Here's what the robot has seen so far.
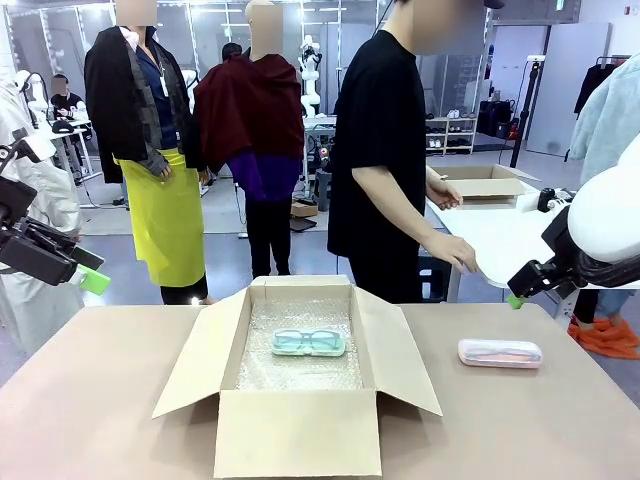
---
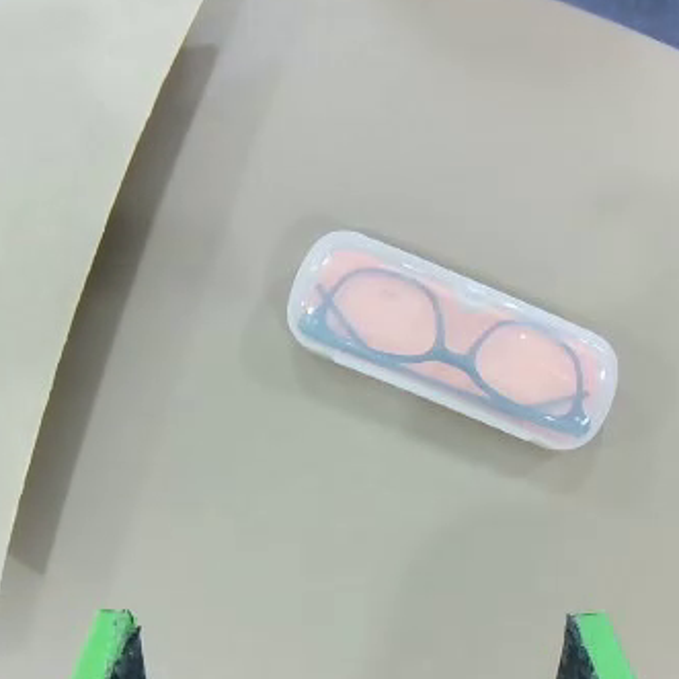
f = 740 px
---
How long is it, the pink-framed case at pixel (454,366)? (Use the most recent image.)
167 mm

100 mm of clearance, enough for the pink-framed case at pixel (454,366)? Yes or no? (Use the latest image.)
yes

